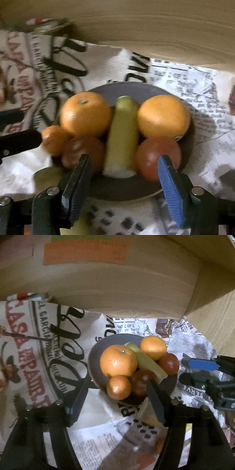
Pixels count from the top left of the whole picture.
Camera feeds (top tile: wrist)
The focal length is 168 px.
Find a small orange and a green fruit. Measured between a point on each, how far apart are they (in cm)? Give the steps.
Small orange: at (54, 139), depth ≈ 17.9 cm
Green fruit: at (122, 134), depth ≈ 18.5 cm
Offset across the image ≈ 7.8 cm
Depth offset = 18.5 - 17.9 = 0.6 cm
Straight-line distance = √(offset across the image² + depth offset²) = √(7.8² + 0.6²) = 7.8 cm
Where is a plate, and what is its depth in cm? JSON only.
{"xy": [128, 192], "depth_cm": 16.1}
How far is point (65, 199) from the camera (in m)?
0.069
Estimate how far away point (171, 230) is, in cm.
13.9
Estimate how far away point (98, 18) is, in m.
0.279
